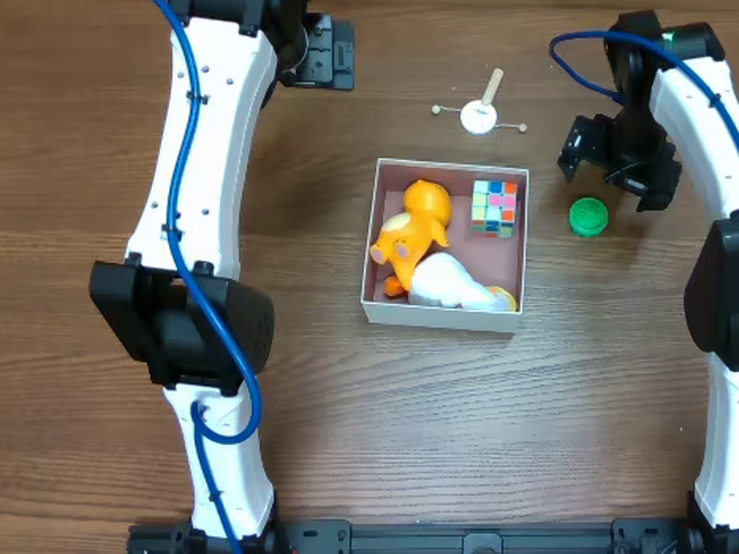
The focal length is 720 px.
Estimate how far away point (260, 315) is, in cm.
54.4
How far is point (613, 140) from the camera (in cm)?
80.0
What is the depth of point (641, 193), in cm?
83.7
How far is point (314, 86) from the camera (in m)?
0.71
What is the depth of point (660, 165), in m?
0.83
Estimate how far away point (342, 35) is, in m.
0.72
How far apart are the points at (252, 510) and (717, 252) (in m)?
0.46
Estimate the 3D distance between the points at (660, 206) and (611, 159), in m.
0.08
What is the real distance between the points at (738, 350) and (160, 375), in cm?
45.1
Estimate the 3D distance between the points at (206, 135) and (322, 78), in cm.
23.0
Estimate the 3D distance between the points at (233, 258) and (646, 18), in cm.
49.6
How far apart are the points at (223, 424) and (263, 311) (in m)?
0.10
